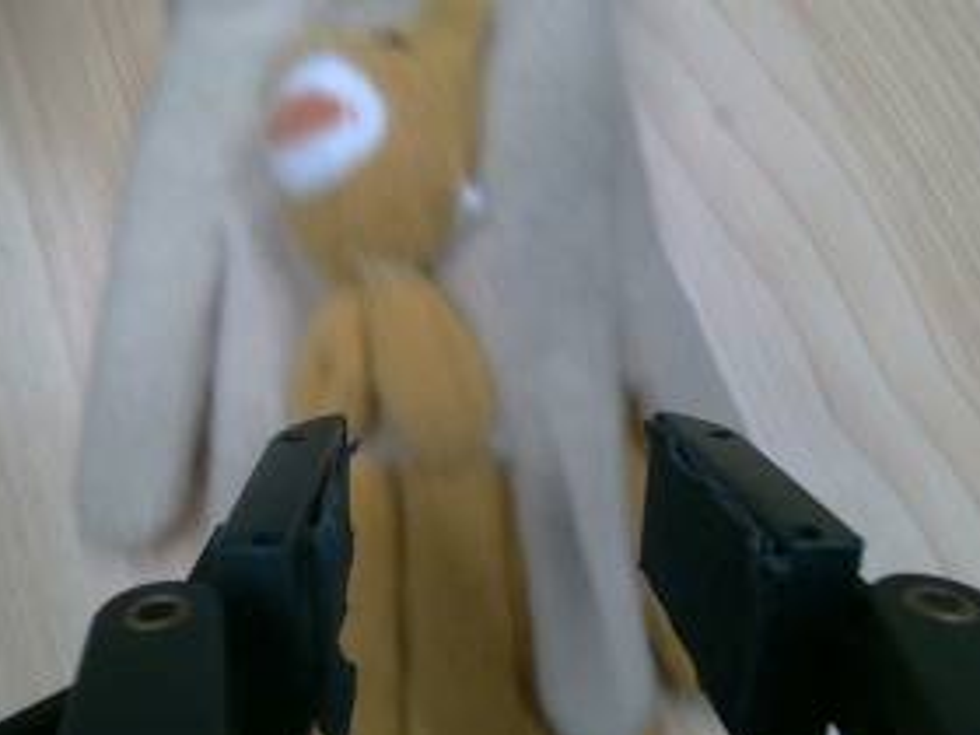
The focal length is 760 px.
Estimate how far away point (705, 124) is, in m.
0.170
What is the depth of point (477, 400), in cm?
14.0
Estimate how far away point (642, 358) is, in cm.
14.6
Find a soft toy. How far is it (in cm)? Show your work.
Location: (491, 341)
Edges: (85, 414), (733, 414)
Size in pixels = 733 - 85 = 648 px
True size ≈ 12.9 cm
Depth = focal length × true size / size in pixels = 760 × 12.9 / 648 = 15.1 cm
